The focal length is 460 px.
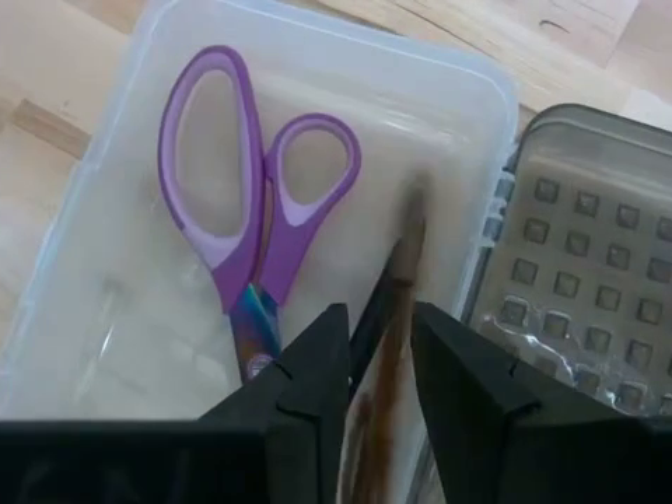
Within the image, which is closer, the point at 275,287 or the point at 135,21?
the point at 275,287

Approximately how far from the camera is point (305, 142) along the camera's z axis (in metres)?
0.185

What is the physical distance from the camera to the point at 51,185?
0.611ft

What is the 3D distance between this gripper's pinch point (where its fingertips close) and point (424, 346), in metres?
0.015

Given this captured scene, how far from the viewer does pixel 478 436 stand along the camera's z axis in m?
0.070

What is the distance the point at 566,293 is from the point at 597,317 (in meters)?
0.015

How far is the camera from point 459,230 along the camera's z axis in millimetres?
181

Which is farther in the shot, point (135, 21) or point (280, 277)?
point (135, 21)

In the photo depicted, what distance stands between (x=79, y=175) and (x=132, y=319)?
63 millimetres

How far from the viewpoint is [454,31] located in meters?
0.192

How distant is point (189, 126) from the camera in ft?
0.616

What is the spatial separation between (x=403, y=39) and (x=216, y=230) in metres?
0.111

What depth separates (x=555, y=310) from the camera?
17.8 centimetres

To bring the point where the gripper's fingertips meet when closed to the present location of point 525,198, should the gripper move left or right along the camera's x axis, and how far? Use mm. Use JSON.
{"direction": "right", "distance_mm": 64}

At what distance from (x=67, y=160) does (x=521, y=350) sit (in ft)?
0.647

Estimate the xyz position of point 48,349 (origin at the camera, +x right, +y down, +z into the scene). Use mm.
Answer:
(-113, 38, 179)

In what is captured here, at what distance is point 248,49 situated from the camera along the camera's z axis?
0.191 metres

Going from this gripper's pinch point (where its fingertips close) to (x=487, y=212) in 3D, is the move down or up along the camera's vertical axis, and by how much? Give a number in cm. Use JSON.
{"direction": "up", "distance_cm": 3.4}

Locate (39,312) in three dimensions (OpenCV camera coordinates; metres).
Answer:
(-0.117, 0.024, 0.181)

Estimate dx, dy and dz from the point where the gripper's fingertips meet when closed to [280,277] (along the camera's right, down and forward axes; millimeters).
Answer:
(-33, -9, 61)

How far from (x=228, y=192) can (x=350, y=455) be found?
0.111 meters

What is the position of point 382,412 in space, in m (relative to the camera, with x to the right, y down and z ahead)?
(0.018, 0.060, 0.171)

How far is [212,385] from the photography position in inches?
6.99

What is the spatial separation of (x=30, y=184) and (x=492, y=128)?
19.0 centimetres
